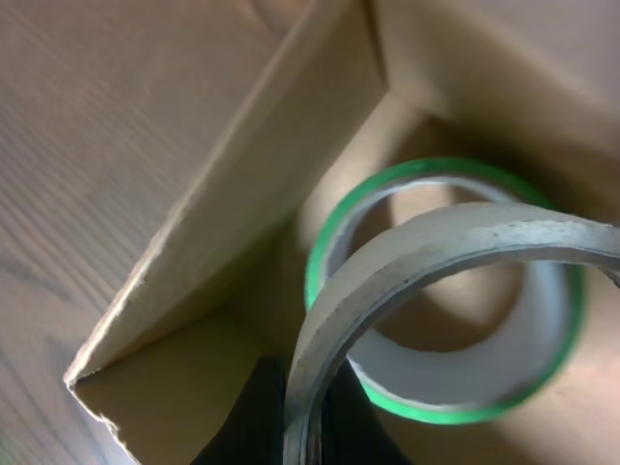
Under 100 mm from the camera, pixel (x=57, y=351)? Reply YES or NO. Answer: NO
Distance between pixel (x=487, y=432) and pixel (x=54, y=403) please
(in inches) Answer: 9.4 in
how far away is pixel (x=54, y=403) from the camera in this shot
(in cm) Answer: 24.8 cm
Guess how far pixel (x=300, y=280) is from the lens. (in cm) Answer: 20.3 cm
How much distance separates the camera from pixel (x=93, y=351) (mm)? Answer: 116 mm
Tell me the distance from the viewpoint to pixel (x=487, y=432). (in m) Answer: 0.186 m
